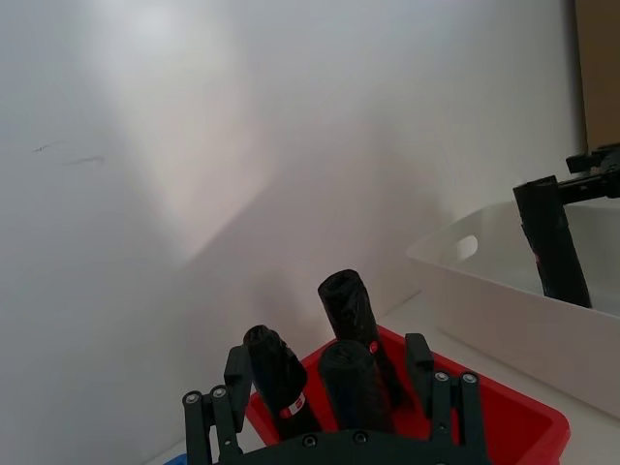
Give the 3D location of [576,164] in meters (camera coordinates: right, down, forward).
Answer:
(0.293, -0.069, 0.419)

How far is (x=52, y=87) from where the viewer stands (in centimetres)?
38.0

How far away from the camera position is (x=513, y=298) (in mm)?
371

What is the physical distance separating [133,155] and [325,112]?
250 millimetres

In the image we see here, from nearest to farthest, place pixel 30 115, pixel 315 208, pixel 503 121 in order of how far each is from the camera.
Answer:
pixel 30 115
pixel 315 208
pixel 503 121

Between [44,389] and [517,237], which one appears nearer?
[44,389]

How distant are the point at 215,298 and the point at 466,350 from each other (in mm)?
319

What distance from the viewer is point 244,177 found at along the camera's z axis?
0.48 metres

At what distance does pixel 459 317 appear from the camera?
0.46 metres

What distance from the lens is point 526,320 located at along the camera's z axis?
1.223ft

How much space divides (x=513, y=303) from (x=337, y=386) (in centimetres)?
22.3

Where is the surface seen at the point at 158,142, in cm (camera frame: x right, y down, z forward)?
(-17.4, -9.5, 43.0)

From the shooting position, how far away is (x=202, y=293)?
465 mm

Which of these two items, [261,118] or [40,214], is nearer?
[40,214]

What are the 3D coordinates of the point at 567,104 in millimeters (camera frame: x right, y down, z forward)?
(514, -247, 761)

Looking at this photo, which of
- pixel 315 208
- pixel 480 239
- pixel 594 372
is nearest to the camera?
pixel 594 372

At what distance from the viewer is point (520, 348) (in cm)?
40.1

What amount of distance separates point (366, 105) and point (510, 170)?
1.093ft

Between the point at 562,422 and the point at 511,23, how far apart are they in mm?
656

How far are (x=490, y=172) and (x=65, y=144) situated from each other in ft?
2.11

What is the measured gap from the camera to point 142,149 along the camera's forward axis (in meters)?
0.42

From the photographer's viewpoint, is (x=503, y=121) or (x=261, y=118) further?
(x=503, y=121)

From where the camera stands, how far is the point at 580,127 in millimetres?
789
